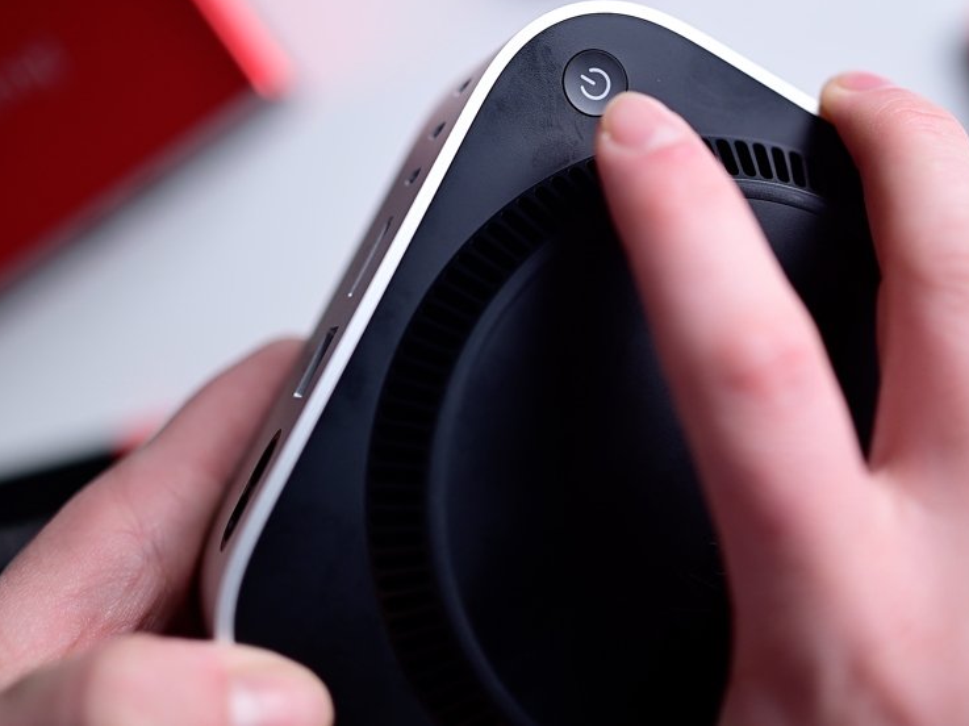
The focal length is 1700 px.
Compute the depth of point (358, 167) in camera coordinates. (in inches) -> 18.3 inches
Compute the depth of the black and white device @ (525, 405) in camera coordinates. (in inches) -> 11.0 inches
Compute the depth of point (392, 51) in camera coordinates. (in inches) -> 18.3 inches
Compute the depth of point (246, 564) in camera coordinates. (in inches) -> 10.8 inches
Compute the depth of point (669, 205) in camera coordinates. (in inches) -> 9.9 inches
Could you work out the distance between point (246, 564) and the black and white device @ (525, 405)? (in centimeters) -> 5.2 centimeters
